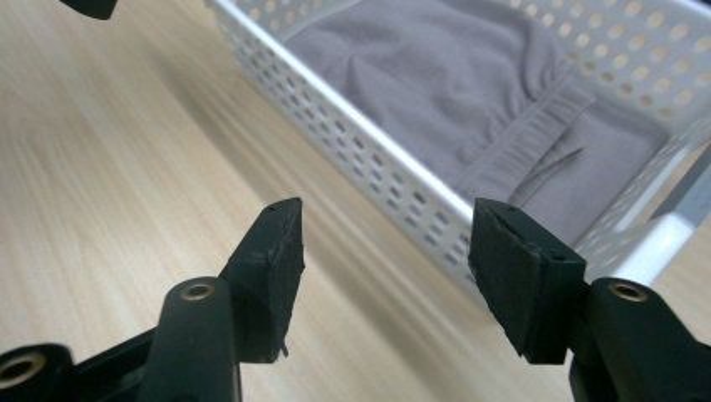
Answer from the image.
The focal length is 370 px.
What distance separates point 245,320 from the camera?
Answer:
Around 7.3 cm
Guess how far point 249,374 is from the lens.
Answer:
Around 19.0 cm
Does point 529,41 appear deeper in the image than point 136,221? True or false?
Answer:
True
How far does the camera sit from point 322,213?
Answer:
Around 23.5 cm
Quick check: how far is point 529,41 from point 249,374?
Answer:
Around 28.9 cm
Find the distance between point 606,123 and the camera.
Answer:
Around 26.7 cm
